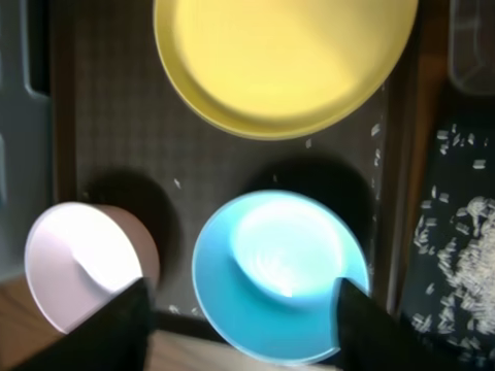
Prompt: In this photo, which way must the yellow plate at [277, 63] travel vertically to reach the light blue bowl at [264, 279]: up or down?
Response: Down

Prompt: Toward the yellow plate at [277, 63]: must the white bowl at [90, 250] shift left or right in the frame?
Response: Right

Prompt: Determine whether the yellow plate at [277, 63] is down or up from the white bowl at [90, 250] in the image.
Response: Up

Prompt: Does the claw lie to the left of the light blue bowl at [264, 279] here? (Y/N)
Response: Y

